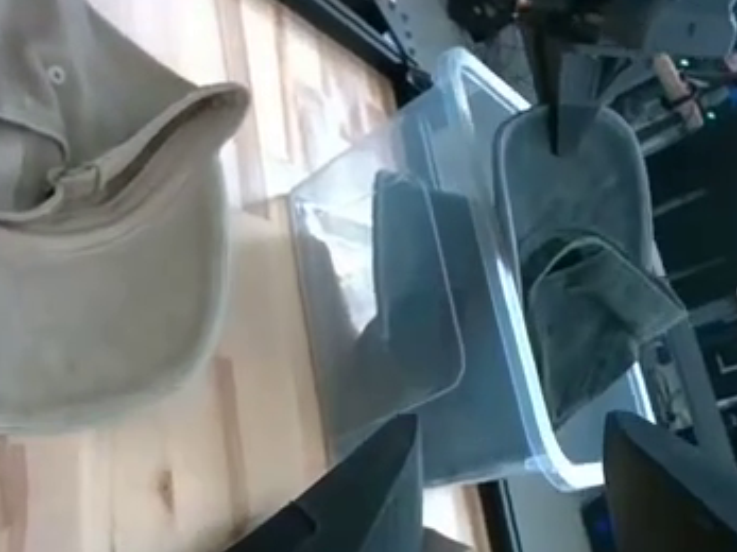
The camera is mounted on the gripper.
Question: Distance the end effector must still advance to draw even with the hat at (37, 141), in mm? Digits only.
Answer: 211

Question: What move in the plane perpendicular to the gripper's axis makes the tool tip face the hat at (37, 141) head-on, in mm?
Answer: 194 to the left; 29 up

